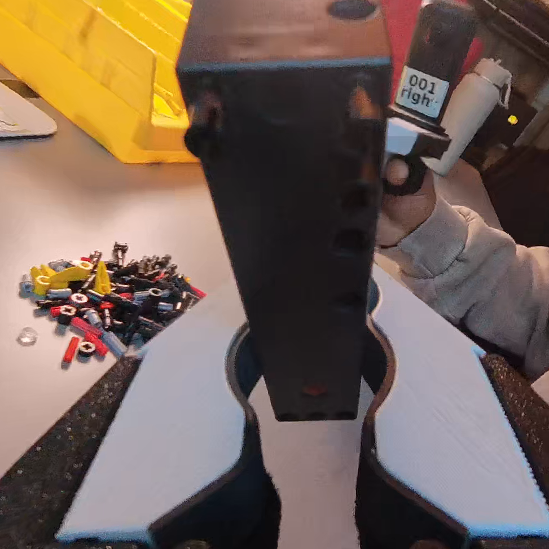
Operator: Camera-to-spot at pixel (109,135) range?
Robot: 43.8 centimetres
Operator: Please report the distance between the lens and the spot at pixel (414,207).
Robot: 38.1 centimetres
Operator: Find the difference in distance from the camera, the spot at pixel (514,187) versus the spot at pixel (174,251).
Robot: 106.2 centimetres
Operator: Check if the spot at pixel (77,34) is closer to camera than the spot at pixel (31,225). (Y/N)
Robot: N
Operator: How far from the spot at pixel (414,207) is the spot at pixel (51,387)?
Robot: 29.6 centimetres
